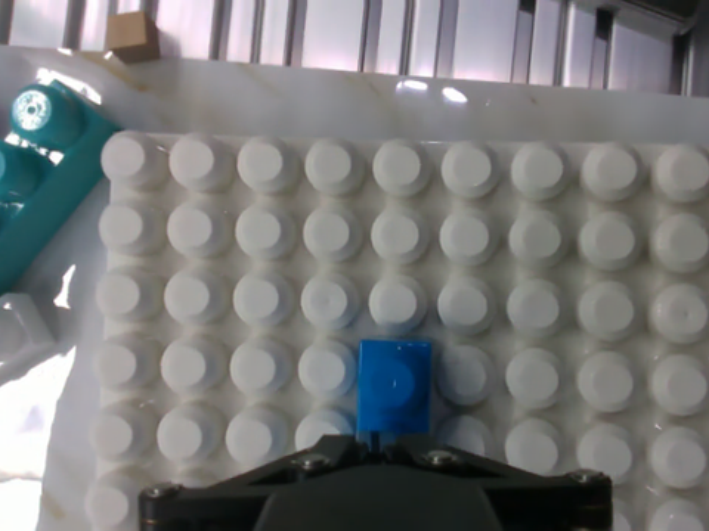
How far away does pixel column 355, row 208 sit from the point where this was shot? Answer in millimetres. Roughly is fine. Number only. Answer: 313
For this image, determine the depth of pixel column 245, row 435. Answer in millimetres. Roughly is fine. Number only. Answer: 306
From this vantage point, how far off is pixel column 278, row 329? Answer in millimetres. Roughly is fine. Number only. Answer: 314
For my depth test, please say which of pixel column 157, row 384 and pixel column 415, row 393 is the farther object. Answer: pixel column 157, row 384
